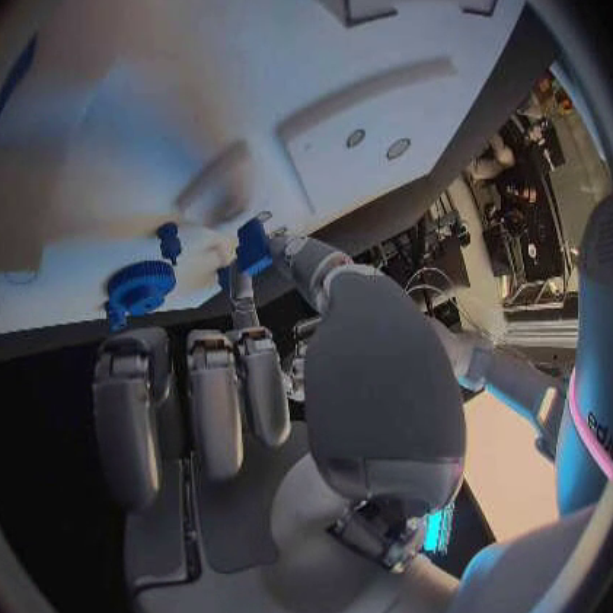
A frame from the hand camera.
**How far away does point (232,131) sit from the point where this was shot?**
~7.4 centimetres.

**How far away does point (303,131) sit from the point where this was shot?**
~8.4 centimetres.

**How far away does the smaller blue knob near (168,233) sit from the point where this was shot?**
~10.2 centimetres.

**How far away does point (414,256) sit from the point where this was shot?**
~63.5 centimetres.

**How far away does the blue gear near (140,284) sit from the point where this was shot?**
~11.7 centimetres.

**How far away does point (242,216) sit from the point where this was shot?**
~12.8 centimetres.

